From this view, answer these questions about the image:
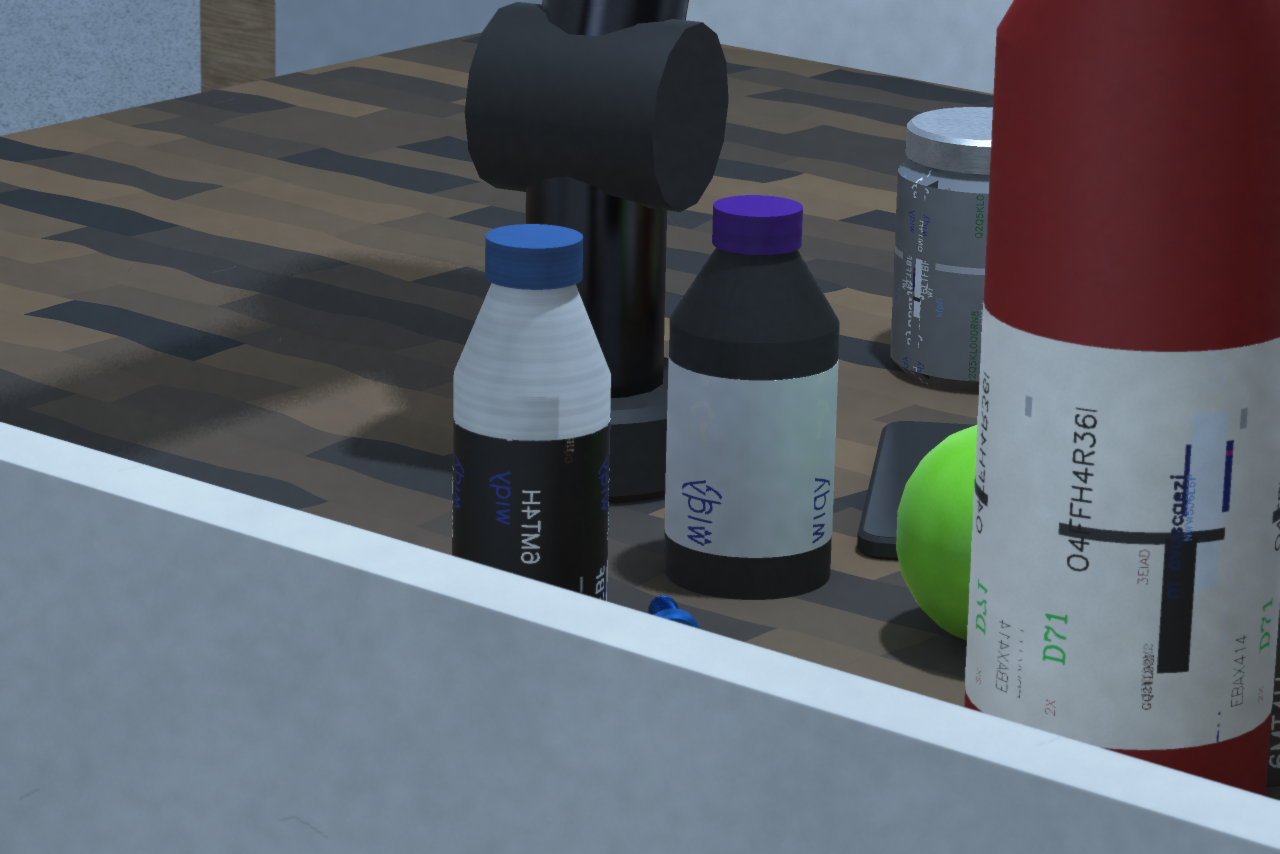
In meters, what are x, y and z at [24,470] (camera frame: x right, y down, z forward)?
(-0.142, 0.010, 0.929)

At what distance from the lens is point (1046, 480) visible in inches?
43.42

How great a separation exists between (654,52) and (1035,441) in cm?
34.4

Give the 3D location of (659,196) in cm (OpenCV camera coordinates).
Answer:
(0.7, -8.1, 141.4)

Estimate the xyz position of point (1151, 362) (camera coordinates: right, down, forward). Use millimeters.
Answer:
(138, -17, 1083)

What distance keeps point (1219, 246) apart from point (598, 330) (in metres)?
0.400

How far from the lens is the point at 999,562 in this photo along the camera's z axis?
1123 mm

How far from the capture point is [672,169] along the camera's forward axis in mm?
1417

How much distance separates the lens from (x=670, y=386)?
4.423ft

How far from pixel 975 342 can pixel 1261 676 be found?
459 millimetres

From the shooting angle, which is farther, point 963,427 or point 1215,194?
point 963,427

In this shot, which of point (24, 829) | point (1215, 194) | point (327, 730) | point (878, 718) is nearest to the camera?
point (878, 718)

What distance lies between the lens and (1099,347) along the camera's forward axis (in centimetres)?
108.5

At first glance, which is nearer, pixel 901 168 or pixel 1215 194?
pixel 1215 194

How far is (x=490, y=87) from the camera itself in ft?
4.660

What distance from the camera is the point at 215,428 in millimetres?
1520

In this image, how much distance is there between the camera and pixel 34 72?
5.376 metres

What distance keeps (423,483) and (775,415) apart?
182 mm

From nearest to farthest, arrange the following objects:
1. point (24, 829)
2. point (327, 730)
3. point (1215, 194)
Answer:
point (327, 730) → point (24, 829) → point (1215, 194)

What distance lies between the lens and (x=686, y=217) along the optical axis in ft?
6.060

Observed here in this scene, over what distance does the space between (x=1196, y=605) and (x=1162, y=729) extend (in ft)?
0.121

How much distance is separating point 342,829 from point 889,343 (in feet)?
2.600

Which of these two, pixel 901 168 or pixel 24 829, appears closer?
pixel 24 829
